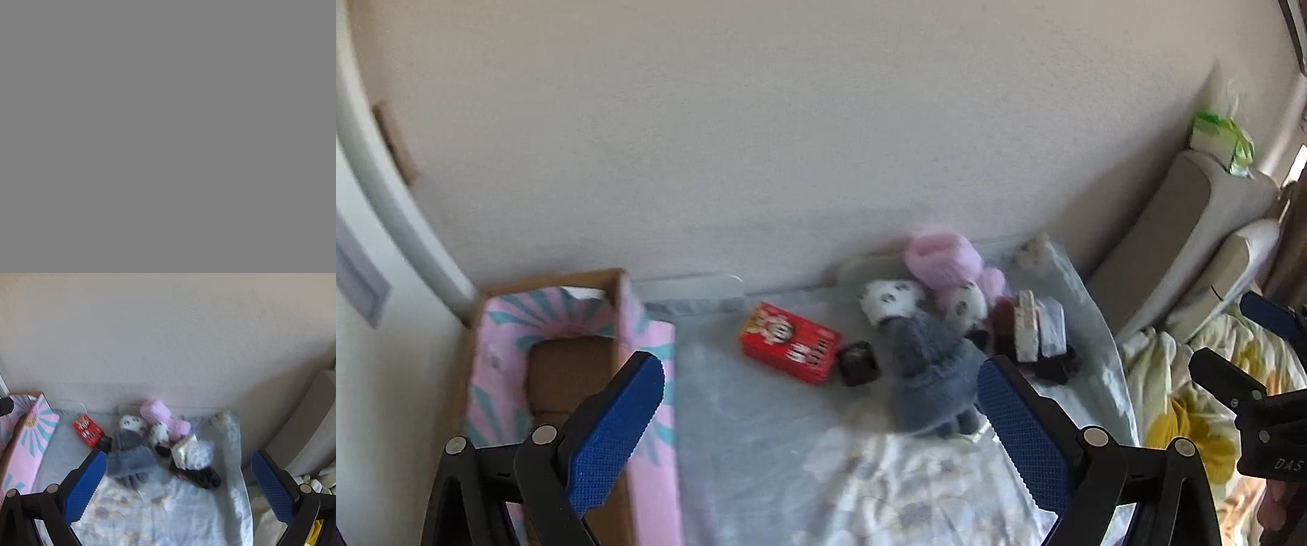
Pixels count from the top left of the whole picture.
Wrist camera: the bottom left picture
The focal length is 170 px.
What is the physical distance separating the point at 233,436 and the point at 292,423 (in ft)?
0.66

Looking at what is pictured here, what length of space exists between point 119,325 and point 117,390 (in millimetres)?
159

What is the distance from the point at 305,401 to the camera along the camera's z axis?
0.34m

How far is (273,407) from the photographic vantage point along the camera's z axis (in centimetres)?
39.3

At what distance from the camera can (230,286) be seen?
214 mm

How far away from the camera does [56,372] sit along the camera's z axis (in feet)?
1.14

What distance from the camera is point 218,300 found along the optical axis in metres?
0.23

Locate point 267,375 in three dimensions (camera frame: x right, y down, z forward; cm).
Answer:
(21.6, -7.2, 32.7)

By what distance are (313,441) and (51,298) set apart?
2.266 feet

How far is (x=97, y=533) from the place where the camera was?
25.8cm

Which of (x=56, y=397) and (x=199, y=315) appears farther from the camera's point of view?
(x=56, y=397)

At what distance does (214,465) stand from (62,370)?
0.41 metres

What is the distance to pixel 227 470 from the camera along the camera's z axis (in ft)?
1.07

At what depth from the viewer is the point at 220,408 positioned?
405mm

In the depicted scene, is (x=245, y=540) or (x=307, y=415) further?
(x=307, y=415)

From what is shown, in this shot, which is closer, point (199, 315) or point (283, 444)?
point (199, 315)

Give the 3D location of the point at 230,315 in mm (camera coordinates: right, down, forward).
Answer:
(106, -160, 249)
